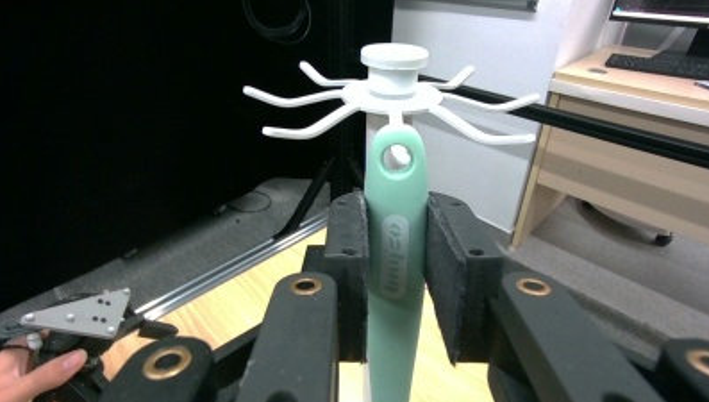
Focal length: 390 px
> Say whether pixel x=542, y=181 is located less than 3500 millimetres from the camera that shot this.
yes
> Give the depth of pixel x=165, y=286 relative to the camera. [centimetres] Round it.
147
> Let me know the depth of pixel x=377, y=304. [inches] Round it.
5
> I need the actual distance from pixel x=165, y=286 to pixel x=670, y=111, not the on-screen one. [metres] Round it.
1.75
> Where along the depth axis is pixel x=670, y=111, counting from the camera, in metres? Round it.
1.07
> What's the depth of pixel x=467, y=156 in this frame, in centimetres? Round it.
162
